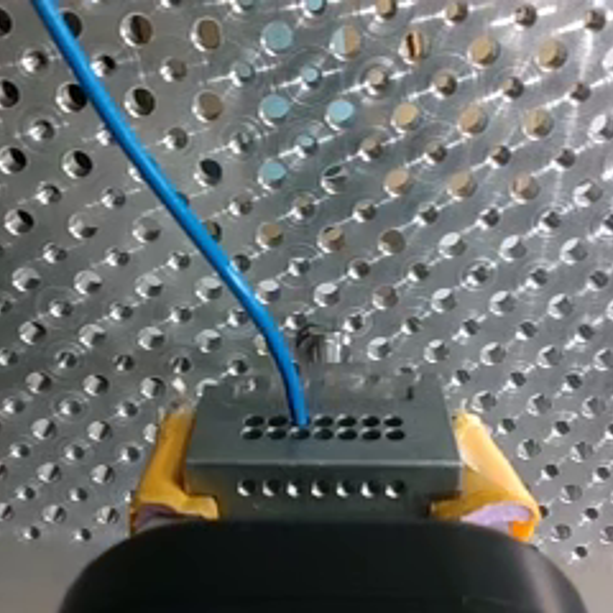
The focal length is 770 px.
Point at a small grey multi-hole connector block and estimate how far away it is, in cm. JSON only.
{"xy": [366, 466], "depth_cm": 11.2}
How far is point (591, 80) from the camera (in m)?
0.233
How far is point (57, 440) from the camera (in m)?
0.292
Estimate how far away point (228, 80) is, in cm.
23.2
